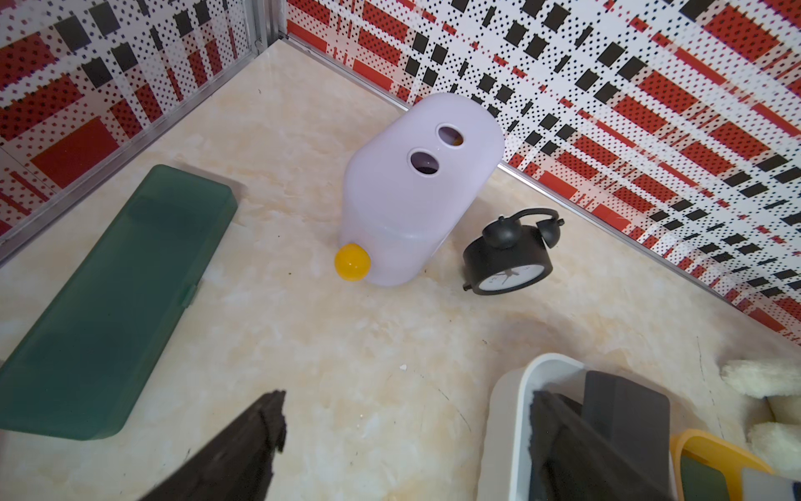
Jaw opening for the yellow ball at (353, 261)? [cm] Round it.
3 cm
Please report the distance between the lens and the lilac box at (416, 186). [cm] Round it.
23 cm
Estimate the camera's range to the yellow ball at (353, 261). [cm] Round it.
23 cm
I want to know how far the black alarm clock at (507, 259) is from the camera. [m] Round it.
0.27 m
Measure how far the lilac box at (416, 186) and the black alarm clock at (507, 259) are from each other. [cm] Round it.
12 cm
